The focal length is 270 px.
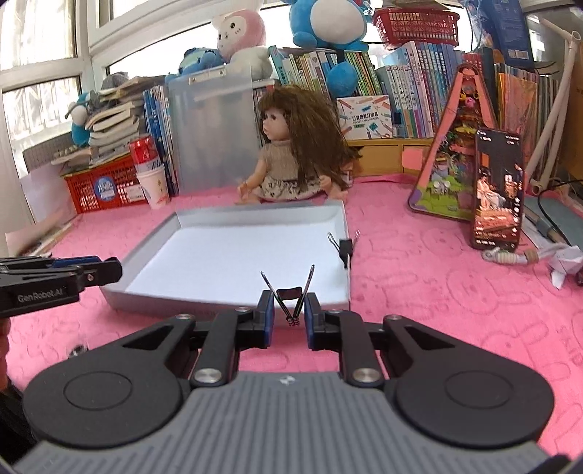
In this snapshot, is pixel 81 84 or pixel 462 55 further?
pixel 81 84

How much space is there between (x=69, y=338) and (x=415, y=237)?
0.501 meters

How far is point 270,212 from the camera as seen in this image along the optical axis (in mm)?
446

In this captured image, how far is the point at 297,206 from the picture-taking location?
44.0 cm

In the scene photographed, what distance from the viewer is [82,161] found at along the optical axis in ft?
2.127

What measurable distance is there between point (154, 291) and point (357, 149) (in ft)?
1.610

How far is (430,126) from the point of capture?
0.538 m

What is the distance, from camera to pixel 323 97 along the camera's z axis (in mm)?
472

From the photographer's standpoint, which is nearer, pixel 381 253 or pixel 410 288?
pixel 410 288

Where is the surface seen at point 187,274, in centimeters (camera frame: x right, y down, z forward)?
(-13.8, 5.8, 35.1)

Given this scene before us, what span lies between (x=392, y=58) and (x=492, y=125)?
353 millimetres

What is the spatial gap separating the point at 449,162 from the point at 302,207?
251mm

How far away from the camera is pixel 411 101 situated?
0.512 metres

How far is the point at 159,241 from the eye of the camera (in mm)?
421

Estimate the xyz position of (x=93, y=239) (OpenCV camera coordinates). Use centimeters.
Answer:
(-45.7, 1.7, 51.9)

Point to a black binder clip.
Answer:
[289,293]

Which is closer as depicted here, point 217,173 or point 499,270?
point 499,270

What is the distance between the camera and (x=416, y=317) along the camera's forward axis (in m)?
0.238
